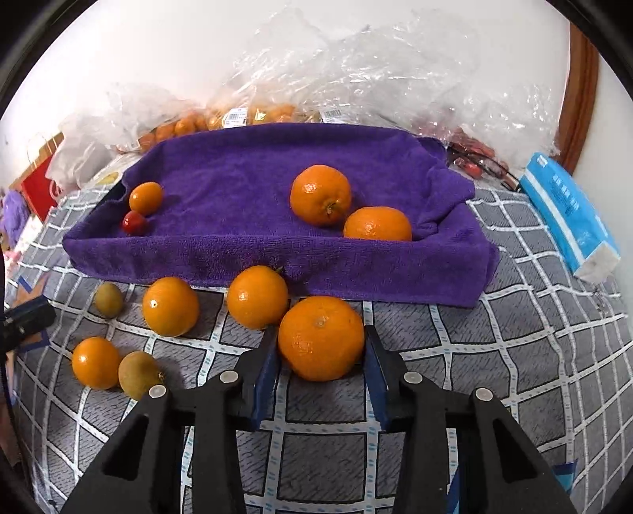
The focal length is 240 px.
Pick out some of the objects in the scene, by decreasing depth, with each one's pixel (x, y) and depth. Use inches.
1. purple towel: [225, 211], 7.4 in
2. red cherry tomato: [133, 223], 6.2 in

